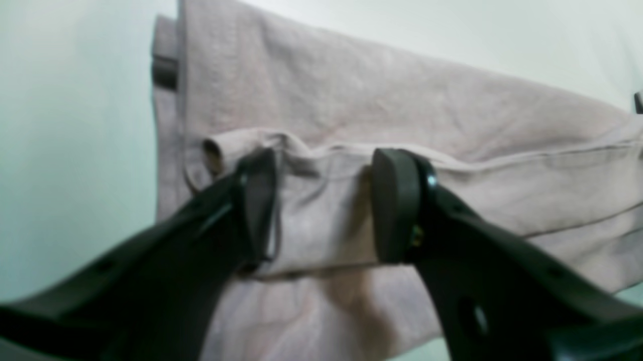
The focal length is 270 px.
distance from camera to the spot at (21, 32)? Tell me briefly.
Around 96 mm.

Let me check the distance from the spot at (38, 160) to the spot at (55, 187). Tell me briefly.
Close to 11 mm.

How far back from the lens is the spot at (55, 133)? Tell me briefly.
Depth: 99 mm.

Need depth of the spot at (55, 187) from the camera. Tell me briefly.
It's roughly 98 mm from the lens.

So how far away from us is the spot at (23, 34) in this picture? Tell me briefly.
97 mm, roughly.

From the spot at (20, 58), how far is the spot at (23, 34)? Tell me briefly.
About 9 mm, straight-line.

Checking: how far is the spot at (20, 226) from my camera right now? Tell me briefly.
Its depth is about 93 mm.

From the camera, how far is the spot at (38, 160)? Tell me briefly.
It's about 97 mm away.

